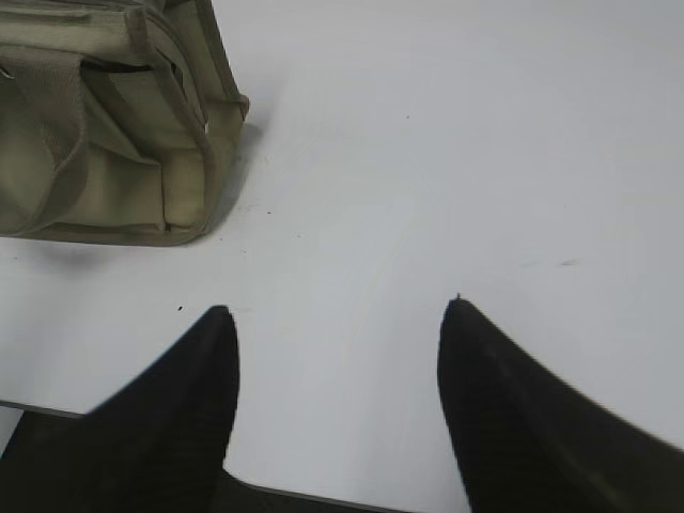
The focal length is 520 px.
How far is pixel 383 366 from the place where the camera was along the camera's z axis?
1.120 feet

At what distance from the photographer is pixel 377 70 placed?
0.525m

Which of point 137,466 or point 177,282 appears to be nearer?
point 137,466

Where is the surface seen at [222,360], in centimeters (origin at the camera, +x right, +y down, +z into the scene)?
(-2.4, 2.5, 10.6)

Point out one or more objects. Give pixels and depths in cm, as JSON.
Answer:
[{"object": "bag", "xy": [119, 160], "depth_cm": 39.1}]

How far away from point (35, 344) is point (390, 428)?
25.0cm

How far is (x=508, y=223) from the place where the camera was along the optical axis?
0.403 meters

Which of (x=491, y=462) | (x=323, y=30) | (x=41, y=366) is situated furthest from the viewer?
(x=323, y=30)

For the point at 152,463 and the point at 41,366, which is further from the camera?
the point at 41,366

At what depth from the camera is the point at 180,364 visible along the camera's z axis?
0.091 m

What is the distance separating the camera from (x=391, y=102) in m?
0.496

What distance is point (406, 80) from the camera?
51.4 centimetres

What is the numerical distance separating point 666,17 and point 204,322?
0.628 m

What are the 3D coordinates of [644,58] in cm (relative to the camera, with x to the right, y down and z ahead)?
(29.3, -17.4, 51.5)

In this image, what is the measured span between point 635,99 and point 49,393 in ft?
1.729

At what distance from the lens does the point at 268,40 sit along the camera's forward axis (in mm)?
565

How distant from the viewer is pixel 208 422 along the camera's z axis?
98mm

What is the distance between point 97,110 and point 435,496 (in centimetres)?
31.1
